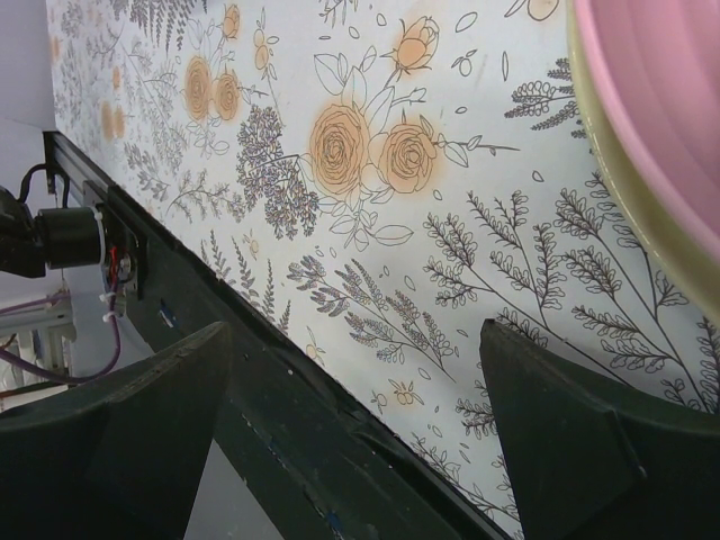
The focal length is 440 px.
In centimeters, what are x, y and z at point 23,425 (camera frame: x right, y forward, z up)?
(-4.8, 6.2, -2.1)

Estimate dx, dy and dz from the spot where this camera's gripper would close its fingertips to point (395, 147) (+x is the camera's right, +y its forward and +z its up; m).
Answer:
(0.015, 0.023, 0.069)

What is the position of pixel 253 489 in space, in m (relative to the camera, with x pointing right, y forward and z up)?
(-0.075, 0.310, -0.152)

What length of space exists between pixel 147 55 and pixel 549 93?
0.329 meters

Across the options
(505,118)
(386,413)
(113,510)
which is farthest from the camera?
(386,413)

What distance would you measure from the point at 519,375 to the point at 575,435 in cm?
3.0

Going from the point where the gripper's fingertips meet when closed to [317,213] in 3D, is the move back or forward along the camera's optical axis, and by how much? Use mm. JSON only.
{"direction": "forward", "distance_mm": 63}

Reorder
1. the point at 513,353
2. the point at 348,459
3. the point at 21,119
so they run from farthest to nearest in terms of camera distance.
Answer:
1. the point at 21,119
2. the point at 348,459
3. the point at 513,353

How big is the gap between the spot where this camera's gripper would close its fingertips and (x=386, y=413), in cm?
6.6

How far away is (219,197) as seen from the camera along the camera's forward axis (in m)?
0.285

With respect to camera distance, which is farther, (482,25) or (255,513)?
(255,513)

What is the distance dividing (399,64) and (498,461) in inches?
5.90

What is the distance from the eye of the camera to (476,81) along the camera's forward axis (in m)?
0.143

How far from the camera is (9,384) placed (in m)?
1.040

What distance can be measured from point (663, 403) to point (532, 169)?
0.077m

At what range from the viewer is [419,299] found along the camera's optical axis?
17.4 cm

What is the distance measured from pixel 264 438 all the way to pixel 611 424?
25.2cm

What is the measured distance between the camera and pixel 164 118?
332mm

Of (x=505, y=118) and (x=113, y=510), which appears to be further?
(x=505, y=118)

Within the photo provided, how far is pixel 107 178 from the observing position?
0.475 meters

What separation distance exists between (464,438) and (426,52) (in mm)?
142

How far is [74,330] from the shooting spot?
74.5 cm

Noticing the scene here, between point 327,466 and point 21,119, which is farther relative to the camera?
point 21,119

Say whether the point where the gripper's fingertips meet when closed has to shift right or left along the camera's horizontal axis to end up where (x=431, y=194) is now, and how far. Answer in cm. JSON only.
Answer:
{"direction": "right", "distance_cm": 2.7}

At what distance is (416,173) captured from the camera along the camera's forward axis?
0.544 ft

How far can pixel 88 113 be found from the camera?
48.8 centimetres

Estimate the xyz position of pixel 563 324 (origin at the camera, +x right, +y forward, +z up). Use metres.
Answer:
(0.062, 0.133, -0.015)
